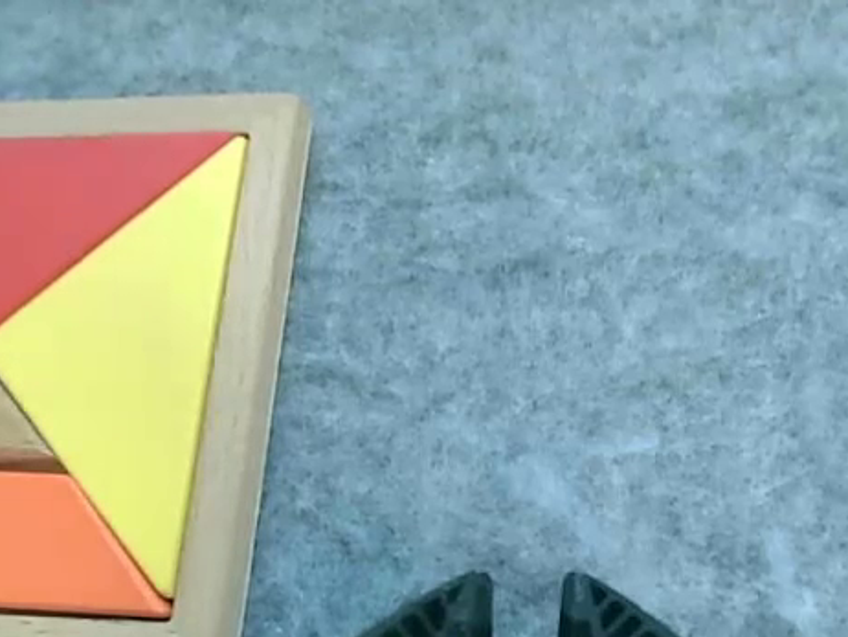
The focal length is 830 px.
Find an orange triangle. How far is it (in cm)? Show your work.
Location: (22, 542)
Edges: (49, 611), (56, 474)
Apparent size = √((56 - 49)² + (611 - 474)²) = 137 px
True size ≈ 2.5 cm
Distance = focal length · true size / apparent size = 830 · 2.5 / 137 = 15.1 cm
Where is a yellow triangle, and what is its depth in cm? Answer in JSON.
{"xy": [105, 357], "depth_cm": 16.2}
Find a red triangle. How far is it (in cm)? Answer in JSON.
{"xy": [22, 202], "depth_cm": 17.5}
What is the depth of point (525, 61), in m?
0.184
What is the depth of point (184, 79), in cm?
19.3
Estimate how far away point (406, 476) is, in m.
0.159
